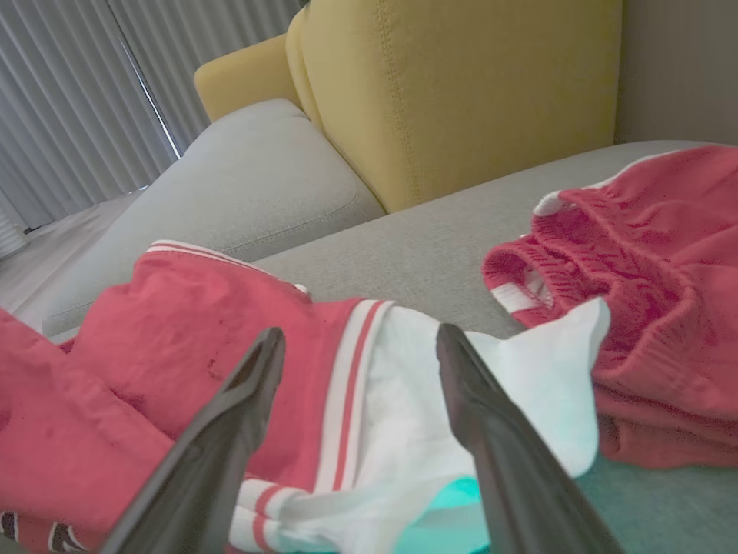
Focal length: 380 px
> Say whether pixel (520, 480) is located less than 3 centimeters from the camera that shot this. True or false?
false
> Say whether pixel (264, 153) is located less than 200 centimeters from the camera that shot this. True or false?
true
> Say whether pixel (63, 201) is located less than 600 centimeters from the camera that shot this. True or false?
true
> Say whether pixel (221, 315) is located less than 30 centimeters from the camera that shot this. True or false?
true
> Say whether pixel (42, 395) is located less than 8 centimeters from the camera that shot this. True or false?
false
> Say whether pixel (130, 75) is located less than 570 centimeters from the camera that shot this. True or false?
true
